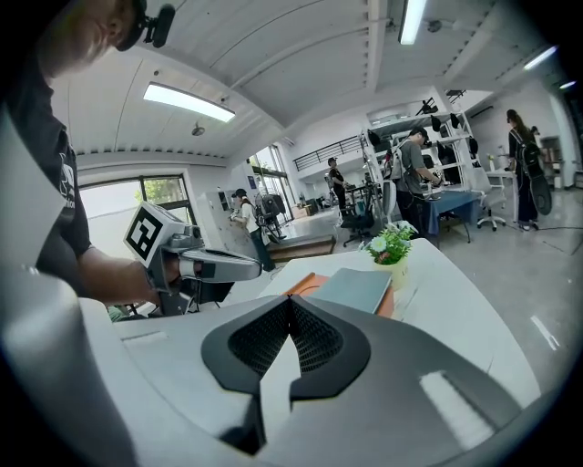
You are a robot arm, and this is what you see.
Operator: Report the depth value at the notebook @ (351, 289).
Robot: about 0.29 m
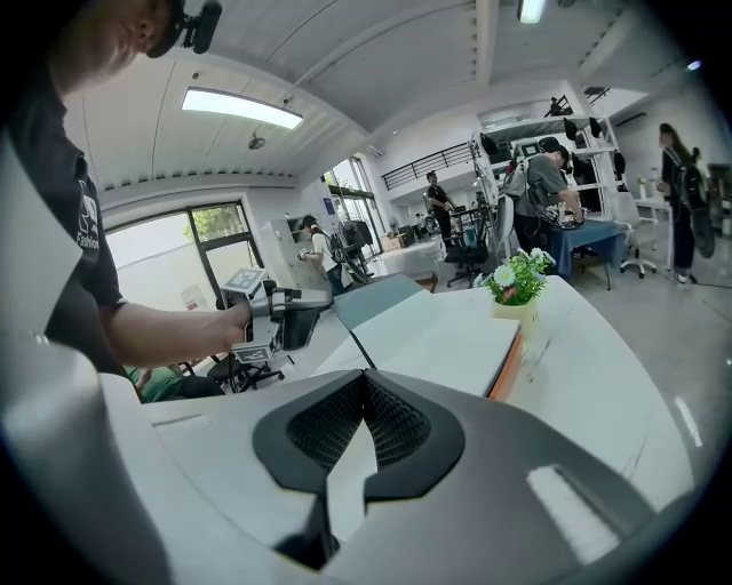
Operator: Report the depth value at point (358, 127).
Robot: about 2.00 m
